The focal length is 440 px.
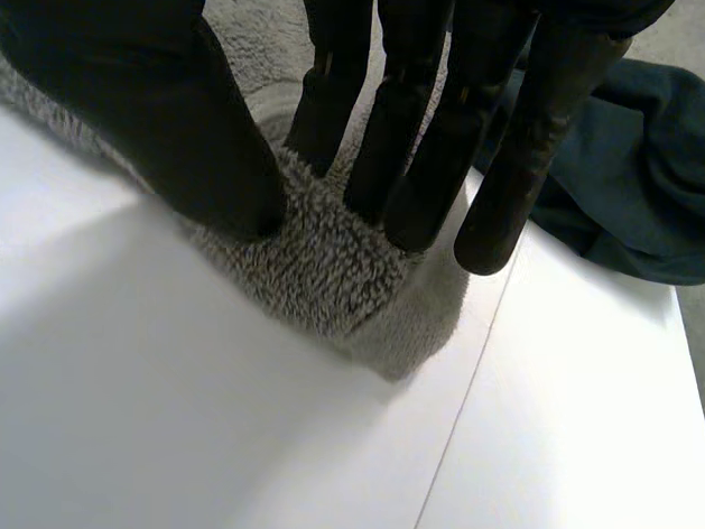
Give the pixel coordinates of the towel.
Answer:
(319,267)

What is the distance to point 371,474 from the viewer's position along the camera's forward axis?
13.4cm

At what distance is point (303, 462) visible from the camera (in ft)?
0.411

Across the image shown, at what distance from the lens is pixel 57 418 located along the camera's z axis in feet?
0.324

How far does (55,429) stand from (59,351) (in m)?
0.018

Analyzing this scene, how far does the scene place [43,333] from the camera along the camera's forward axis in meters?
0.104

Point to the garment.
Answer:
(621, 187)

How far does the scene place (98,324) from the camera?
0.363 ft

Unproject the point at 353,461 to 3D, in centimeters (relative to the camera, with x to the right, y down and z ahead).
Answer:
(0.0, 5.9, 13.3)

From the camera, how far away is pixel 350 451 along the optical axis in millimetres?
133

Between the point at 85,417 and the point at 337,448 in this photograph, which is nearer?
the point at 85,417

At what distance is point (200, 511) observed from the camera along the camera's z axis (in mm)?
109

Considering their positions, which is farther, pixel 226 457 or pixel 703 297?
pixel 703 297

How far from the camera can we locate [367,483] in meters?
0.132

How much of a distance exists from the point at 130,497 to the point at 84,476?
12 mm

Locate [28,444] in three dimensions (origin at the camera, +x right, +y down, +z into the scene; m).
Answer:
(-0.070, 0.039, 0.095)
